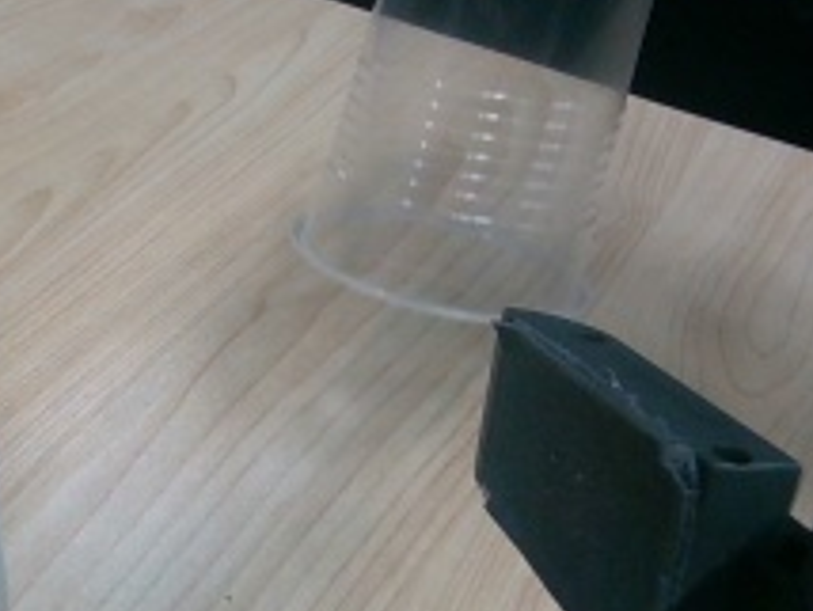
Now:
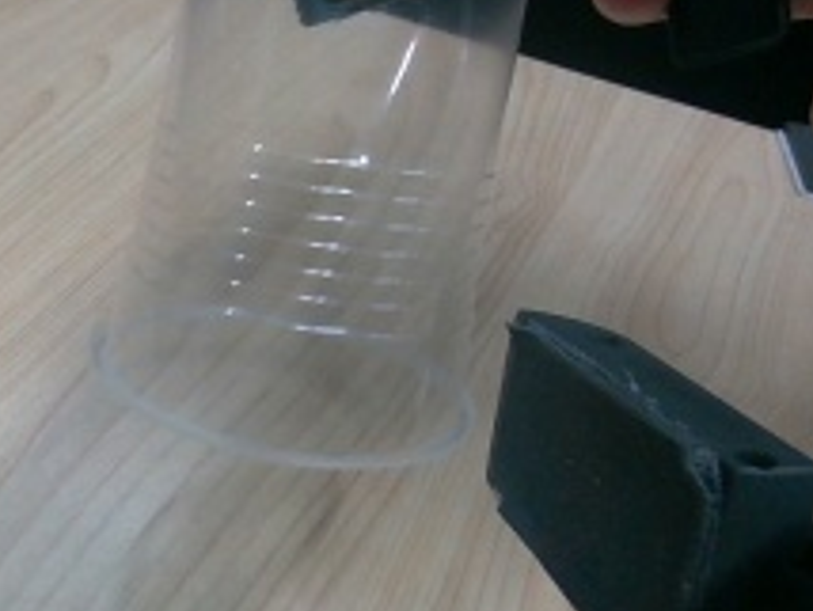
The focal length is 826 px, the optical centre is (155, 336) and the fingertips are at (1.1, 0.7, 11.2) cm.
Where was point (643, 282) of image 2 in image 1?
[733, 292]
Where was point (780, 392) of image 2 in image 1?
out of view
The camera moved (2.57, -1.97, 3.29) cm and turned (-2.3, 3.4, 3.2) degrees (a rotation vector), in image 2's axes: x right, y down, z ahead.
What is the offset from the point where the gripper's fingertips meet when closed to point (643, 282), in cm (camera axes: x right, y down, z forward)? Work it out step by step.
Match in image 1: (733, 292)
Lens distortion: small
With the camera's turn undone = (733, 292) rotated by (2.3, -3.4, -3.2) degrees = (661, 231)
Parallax in y = 231 - 282 = -51 px
Pixels from centre = 231 - 336 = -105 px
Depth = (focal length × move down - pixels from centre × move ahead) / parallax = (826 × (-1.97) - (-105) × 3.29) / (-51) = (-1627.22 - (-345.45)) / (-51) = -1281.77 / (-51) = 25.1 cm
Right of the camera ≈ 15.0 cm
Down from the camera ≈ -1.7 cm
Offset = (right, down, depth) - fingertips = (15.0, -1.7, 25.1) - (1.1, 0.7, 11.2) = (13.9, -2.4, 13.9) cm
Would the fingertips close on that exact spot? no
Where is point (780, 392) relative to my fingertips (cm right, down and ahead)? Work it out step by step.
Match in image 1: out of view, so can't triangulate
Depth by eye ≈ 21.8 cm
Right of the camera ≈ 16.7 cm
Down from the camera ≈ 1.5 cm
Offset = (right, down, depth) - fingertips = (16.7, 1.5, 21.8) - (1.1, 0.7, 11.2) = (15.6, 0.8, 10.6) cm
Would the fingertips close on that exact spot? no
